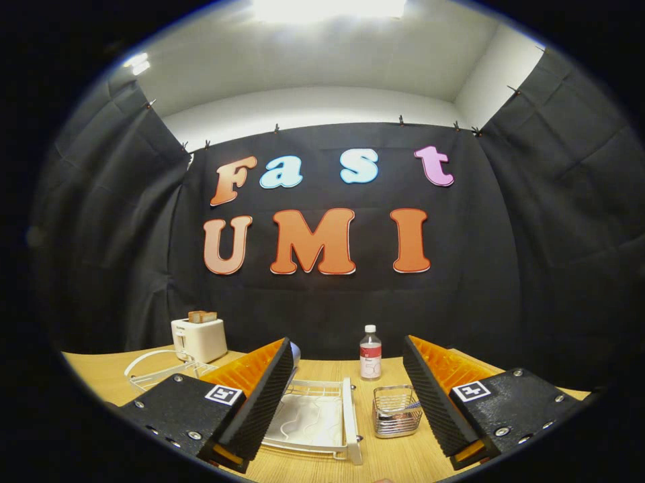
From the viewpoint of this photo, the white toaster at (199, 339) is 21 in away.
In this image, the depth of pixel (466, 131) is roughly 40 in.
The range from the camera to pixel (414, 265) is 33 in.
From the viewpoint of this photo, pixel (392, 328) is 30 in away.
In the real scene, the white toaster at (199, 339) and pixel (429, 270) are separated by 35 in, point to point.
